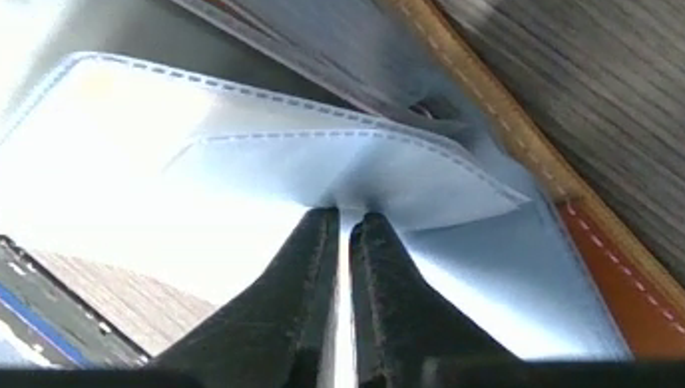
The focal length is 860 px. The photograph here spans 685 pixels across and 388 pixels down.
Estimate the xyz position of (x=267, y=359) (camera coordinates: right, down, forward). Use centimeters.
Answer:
(-0.7, 1.6, 8.4)

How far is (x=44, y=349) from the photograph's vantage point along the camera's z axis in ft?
1.323

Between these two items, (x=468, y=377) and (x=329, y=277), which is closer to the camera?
(x=468, y=377)

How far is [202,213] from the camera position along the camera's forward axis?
0.153 meters

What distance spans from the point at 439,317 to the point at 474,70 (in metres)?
0.035

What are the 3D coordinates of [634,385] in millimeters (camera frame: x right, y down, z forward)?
(11, 7, 34)

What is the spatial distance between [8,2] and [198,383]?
99 mm

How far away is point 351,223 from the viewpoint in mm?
138

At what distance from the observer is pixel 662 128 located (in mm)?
104

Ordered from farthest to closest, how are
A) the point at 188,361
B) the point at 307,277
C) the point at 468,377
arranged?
the point at 307,277, the point at 188,361, the point at 468,377

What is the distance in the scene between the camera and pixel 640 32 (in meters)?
0.096

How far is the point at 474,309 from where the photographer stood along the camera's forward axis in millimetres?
134

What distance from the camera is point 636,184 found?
0.114 metres

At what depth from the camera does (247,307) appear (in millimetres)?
100

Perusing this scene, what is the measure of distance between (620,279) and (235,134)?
5.9cm

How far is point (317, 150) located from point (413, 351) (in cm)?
4.4

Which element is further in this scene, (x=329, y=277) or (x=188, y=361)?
(x=329, y=277)

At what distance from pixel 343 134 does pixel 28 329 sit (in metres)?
0.315

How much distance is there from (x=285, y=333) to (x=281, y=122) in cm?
3.8

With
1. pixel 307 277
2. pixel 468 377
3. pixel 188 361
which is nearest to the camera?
pixel 468 377

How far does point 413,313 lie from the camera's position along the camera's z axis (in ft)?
0.318

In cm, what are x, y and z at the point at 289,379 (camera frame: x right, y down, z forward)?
(-0.5, 1.7, 8.0)
